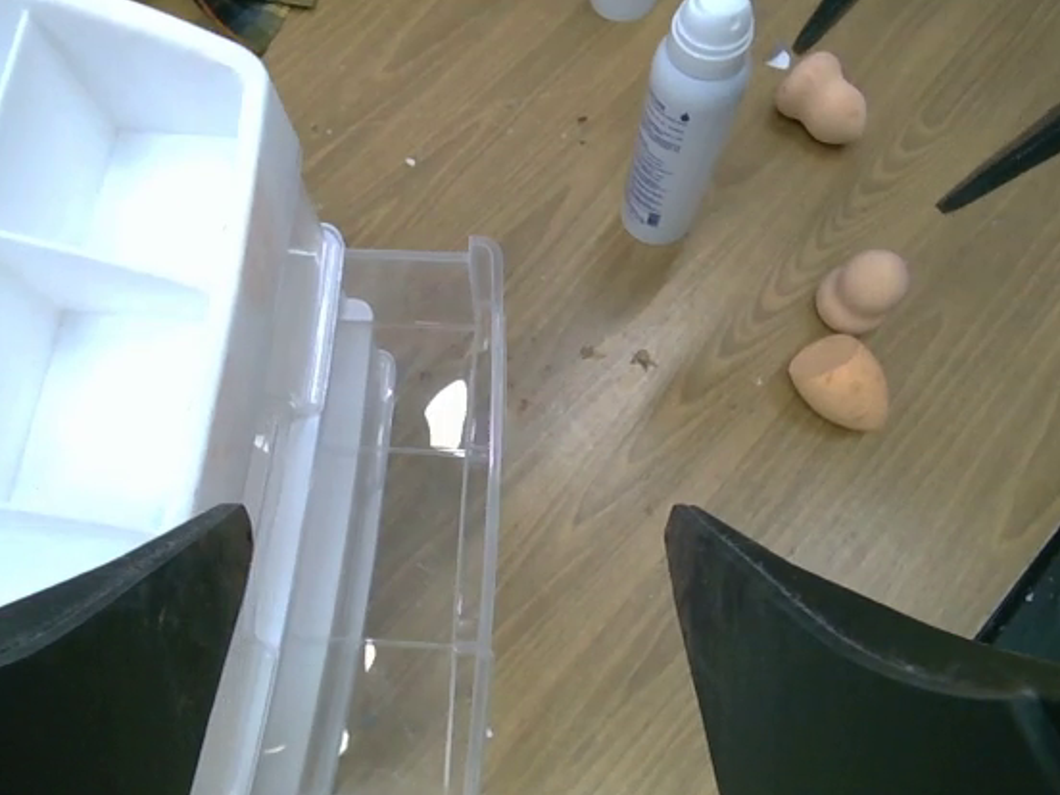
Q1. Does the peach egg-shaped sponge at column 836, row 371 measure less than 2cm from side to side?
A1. no

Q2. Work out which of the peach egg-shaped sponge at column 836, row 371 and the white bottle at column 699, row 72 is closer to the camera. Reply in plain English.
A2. The closer one is the white bottle.

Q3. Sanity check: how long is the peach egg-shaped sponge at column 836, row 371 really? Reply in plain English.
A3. It measures roughly 5.4cm.

